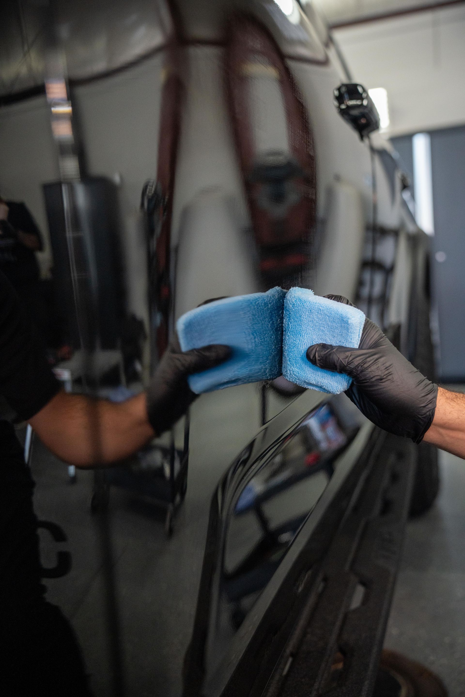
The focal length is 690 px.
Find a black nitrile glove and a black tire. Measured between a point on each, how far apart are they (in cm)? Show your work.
Black nitrile glove: pixel (382, 382), depth ≈ 81.2 cm
Black tire: pixel (429, 370), depth ≈ 182.2 cm
Offset in the image plane ≈ 34.1 cm
Depth offset = 182.2 − 81.2 = 101.0 cm
Straight-line distance = √(offset in the image plane² + depth offset²) = √(34.1² + 101.0²) = 106.6 cm
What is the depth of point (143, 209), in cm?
57.1
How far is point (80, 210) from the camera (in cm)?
54.2
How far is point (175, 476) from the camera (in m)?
0.60
